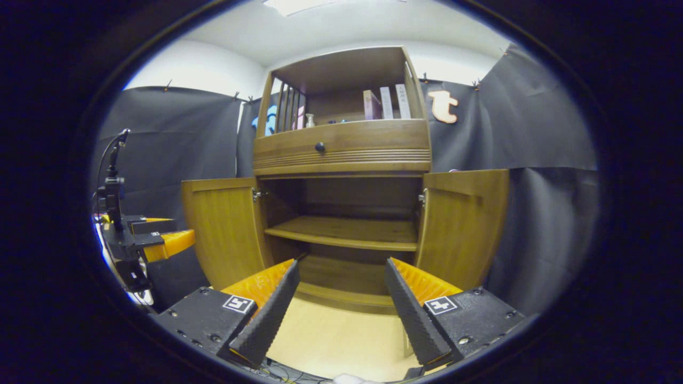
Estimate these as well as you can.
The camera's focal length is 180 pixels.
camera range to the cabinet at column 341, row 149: 331 millimeters.
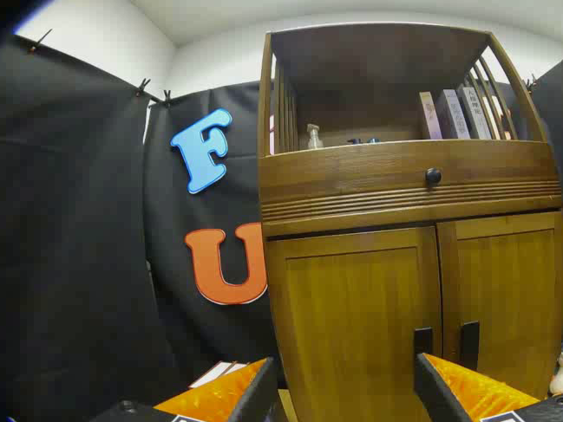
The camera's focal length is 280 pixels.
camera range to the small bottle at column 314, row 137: 795 millimeters.
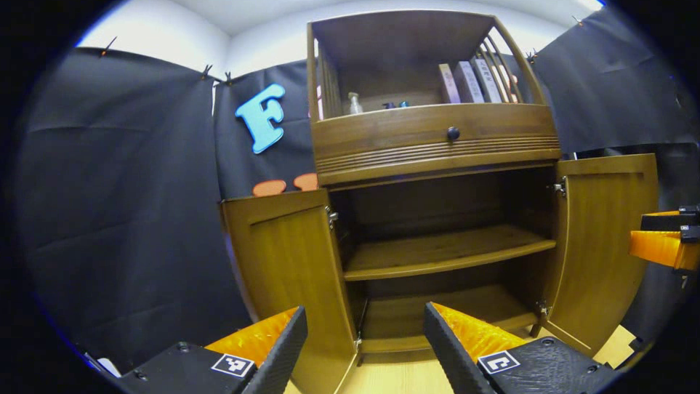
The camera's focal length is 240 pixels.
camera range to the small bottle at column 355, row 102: 783 millimeters.
